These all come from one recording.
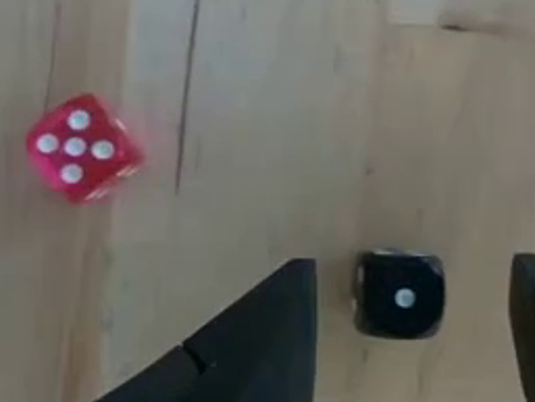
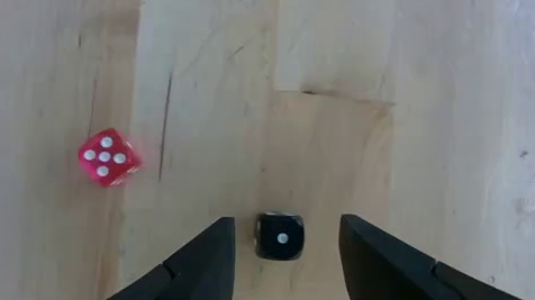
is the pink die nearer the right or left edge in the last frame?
left
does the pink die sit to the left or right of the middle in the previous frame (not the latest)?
left
